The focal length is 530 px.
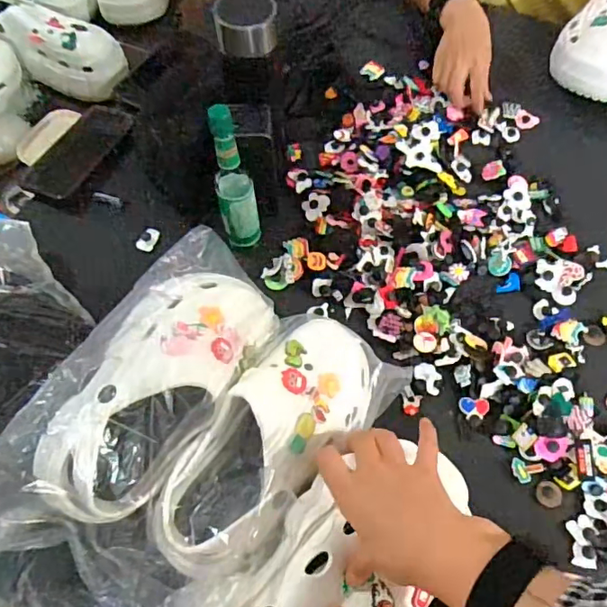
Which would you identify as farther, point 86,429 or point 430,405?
point 430,405

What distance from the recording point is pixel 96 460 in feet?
1.302

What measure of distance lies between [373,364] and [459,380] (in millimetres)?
100

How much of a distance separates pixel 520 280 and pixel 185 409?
0.400 metres

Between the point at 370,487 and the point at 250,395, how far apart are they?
12.3 centimetres

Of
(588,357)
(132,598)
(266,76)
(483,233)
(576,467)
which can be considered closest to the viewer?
(132,598)

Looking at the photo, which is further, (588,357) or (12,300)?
(588,357)

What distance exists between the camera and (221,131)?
488 millimetres

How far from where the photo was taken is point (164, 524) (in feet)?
1.308

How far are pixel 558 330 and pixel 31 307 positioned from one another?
0.532 m

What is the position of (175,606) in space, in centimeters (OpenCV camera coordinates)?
(-8.8, 20.9, 35.6)

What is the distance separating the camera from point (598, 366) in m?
0.543

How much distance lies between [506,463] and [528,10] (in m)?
0.756

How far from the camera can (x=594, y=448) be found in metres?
0.493

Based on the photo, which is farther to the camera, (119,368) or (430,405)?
(430,405)

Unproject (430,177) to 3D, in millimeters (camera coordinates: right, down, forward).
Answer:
(157, -153, 656)

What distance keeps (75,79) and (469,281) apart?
67.4 centimetres

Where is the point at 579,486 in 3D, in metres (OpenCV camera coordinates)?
(0.262, 0.174, 0.481)

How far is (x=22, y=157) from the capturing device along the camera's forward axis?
0.745 metres

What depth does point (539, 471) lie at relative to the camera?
49.3cm

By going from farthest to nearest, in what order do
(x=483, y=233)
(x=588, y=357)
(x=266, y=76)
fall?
(x=266, y=76)
(x=483, y=233)
(x=588, y=357)

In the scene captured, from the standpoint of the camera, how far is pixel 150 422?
0.407 m

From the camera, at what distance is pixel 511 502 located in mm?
484
